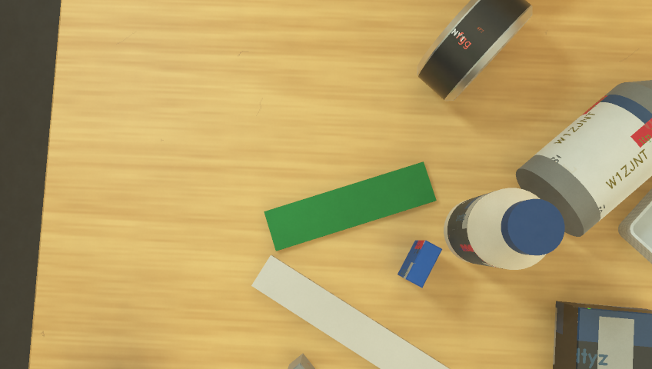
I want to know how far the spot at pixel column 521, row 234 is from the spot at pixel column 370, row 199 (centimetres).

About 14.9cm

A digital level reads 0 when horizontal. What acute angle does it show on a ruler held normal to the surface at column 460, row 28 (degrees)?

About 68°

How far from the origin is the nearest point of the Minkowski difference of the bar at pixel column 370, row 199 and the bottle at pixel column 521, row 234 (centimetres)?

About 1.3cm

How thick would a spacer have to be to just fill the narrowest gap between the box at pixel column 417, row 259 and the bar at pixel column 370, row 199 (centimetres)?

About 2.3cm

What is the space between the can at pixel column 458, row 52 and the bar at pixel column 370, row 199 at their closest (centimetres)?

About 4.8cm

